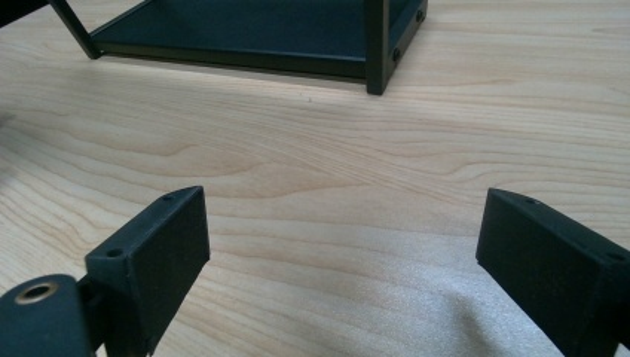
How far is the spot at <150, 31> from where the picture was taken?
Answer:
32.9 cm
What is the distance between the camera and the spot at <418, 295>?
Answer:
13.3 cm
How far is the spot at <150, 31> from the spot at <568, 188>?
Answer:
37.2 cm
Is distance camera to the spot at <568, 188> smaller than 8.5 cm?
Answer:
no
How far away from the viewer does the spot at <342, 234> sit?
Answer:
15.8 cm
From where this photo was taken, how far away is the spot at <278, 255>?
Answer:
15.6 cm
